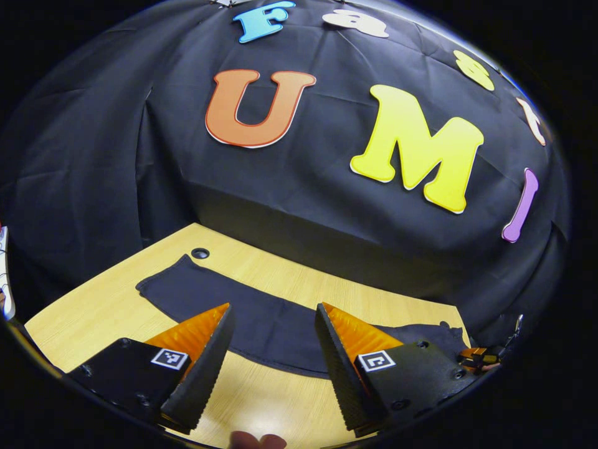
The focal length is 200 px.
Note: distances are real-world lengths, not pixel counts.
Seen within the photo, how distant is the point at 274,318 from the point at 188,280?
219mm

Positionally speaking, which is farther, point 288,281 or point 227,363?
point 288,281

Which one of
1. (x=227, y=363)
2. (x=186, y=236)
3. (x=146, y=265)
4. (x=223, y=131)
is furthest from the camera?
(x=186, y=236)

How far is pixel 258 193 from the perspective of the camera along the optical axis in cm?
51.6

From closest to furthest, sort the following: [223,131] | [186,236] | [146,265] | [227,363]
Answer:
1. [227,363]
2. [146,265]
3. [223,131]
4. [186,236]

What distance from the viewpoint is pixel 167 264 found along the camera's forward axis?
432 millimetres

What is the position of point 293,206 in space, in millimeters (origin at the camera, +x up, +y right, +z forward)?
(51, -13, 505)

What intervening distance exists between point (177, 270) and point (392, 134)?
627mm

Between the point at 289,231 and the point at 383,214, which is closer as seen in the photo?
the point at 383,214

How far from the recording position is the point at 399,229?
46.0 centimetres

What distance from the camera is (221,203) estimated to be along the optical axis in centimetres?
56.8

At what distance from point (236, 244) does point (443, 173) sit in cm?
64.7

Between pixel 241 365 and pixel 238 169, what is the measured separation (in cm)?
52.1

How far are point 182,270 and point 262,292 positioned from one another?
205 mm

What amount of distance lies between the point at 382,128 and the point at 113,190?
0.87m

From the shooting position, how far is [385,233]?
0.47 meters

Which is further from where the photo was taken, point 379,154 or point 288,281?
point 288,281

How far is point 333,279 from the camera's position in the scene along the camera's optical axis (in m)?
0.58

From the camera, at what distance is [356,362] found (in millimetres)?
67

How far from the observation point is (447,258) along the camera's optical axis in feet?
1.50

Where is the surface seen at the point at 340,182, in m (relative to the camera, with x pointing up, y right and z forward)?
(0.113, 0.100, 0.457)

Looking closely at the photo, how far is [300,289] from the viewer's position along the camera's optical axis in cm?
50.5

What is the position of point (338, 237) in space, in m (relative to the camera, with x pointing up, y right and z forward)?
(-0.037, 0.104, 0.512)
